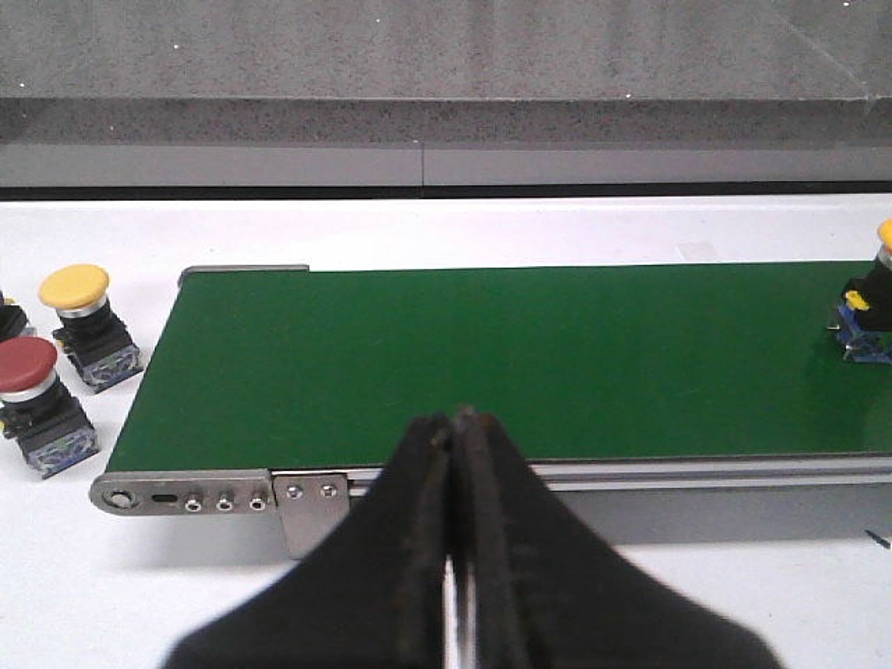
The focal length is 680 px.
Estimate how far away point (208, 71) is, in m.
0.591
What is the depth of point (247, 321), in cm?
39.0
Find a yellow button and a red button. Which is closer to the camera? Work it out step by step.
Yellow button: pixel (75, 286), depth: about 40.2 cm
Red button: pixel (25, 356), depth: about 35.7 cm
Comparison: 35.7 < 40.2
Closer: red button
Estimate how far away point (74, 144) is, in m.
0.582
